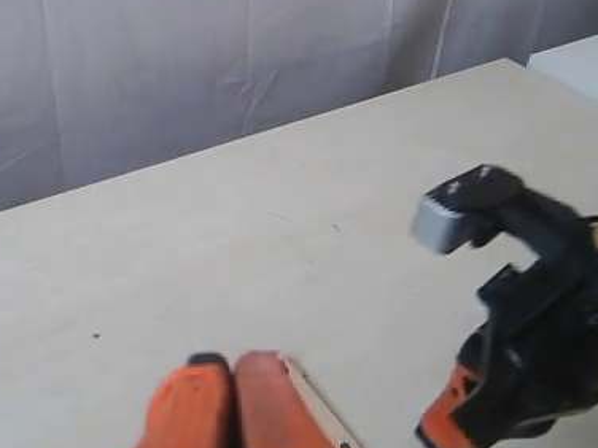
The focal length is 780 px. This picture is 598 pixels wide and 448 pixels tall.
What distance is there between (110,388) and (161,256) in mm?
158

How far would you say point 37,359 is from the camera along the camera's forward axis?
60.2cm

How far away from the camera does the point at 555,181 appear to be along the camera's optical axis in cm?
88.1

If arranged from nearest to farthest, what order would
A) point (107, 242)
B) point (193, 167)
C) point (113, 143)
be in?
point (107, 242) < point (193, 167) < point (113, 143)

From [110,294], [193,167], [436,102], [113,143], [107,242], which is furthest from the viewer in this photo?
[436,102]

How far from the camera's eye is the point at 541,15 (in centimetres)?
127.0

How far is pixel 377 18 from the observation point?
1.067 metres

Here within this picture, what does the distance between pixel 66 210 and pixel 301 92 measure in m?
0.424

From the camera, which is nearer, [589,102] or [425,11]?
[589,102]

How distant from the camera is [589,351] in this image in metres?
0.398

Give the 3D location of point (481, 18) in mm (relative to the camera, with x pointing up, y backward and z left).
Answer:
(306, -1190, -268)

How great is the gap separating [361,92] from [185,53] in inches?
12.57

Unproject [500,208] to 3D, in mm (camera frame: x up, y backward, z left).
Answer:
(8, -429, -106)

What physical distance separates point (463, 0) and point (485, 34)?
9.3 cm

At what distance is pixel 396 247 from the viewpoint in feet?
2.495

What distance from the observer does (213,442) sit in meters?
0.089

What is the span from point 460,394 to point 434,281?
28.6cm

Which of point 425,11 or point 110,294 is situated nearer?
point 110,294

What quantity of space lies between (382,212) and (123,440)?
1.206 feet

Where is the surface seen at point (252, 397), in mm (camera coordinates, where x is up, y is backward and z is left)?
(-22, -100, 6)

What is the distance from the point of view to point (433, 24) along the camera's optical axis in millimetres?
1140

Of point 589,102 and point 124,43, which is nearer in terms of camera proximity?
point 124,43

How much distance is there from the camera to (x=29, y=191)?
35.75 inches
